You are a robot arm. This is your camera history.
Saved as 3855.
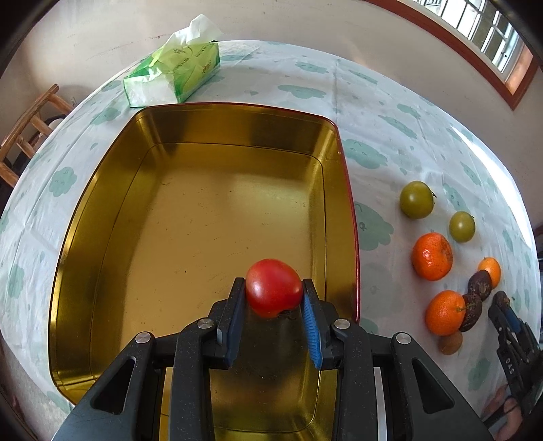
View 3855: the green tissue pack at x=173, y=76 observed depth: 17.8cm.
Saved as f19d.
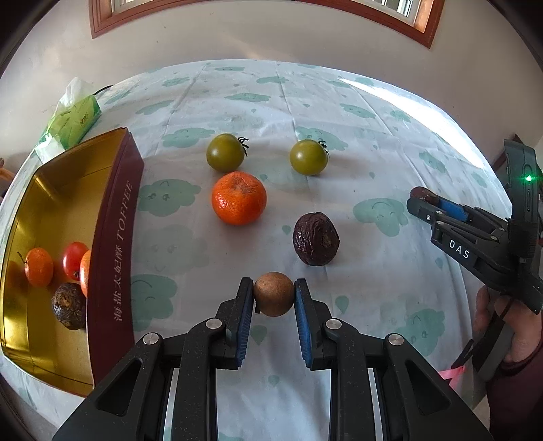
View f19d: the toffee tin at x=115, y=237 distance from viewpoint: 12.2cm.
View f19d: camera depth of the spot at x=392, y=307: 14.3cm.
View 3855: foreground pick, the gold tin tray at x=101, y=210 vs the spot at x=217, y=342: The spot at x=217, y=342.
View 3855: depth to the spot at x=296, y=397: 10.7cm.
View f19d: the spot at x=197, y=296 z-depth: 13.7cm.
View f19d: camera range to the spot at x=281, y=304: 10.4cm.
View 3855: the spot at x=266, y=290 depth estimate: 10.2cm.
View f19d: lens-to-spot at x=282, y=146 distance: 22.3cm.
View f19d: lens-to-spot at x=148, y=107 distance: 26.5cm.
